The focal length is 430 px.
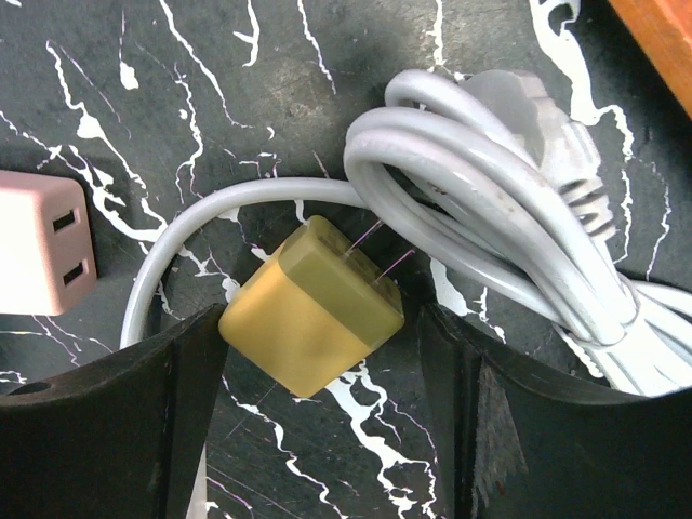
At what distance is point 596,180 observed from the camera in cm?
11.2

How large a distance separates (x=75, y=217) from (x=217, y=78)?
0.211 ft

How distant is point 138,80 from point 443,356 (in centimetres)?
11.9

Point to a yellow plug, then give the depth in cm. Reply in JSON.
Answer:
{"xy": [314, 319], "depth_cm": 12.6}

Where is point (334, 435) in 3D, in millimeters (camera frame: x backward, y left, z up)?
(-177, 5, -72)

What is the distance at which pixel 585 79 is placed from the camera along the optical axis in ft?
0.396

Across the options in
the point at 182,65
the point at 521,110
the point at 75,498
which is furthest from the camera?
the point at 182,65

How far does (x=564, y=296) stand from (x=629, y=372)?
36 mm

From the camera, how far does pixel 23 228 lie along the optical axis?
0.384 ft

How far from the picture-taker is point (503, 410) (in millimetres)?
75

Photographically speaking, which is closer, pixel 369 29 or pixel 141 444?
pixel 141 444

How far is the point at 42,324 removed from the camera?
16.0cm

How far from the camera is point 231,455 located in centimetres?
18.4

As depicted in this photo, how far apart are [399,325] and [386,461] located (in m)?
0.085

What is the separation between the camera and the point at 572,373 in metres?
0.162

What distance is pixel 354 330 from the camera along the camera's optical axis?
0.417ft

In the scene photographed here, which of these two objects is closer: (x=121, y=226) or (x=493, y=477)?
(x=493, y=477)

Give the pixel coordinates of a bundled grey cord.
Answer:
(508, 205)

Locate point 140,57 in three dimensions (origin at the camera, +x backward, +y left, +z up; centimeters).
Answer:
(-12.2, 6.0, 6.0)
